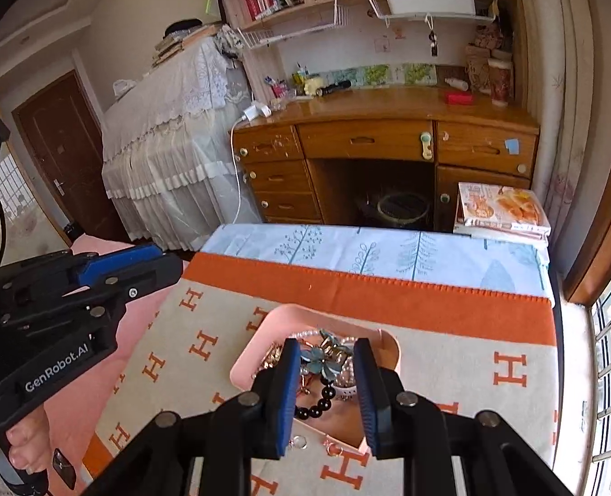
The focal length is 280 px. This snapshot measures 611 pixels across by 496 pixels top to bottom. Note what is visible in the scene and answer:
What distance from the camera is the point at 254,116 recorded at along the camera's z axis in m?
1.109

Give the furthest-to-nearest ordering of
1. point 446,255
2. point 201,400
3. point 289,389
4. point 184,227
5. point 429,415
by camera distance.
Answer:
1. point 184,227
2. point 446,255
3. point 201,400
4. point 289,389
5. point 429,415

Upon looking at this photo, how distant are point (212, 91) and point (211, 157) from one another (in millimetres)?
331

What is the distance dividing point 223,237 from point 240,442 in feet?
1.886

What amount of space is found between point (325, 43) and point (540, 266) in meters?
1.348

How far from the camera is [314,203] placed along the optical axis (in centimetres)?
120.1

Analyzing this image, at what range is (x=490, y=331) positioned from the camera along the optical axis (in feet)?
0.911

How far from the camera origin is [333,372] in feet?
0.893

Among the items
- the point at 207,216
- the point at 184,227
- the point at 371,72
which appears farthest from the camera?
the point at 184,227

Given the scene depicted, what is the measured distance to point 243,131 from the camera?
1.067m

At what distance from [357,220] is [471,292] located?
1.107 meters

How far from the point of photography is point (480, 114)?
64.7 cm

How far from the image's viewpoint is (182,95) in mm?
1126

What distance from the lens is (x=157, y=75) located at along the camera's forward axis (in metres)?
1.194

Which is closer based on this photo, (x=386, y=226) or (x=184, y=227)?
(x=386, y=226)

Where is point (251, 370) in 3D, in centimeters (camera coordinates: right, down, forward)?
(-7.2, 15.7, 32.8)

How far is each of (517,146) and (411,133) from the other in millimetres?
342

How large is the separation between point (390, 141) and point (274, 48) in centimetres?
91.3

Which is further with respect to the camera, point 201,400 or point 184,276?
point 184,276

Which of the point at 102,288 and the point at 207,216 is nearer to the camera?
the point at 102,288

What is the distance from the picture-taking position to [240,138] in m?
1.098

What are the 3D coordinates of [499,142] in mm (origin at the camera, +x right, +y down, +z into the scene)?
(570, -338, 634)

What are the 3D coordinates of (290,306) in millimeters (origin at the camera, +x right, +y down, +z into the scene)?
(-19, 74, 349)
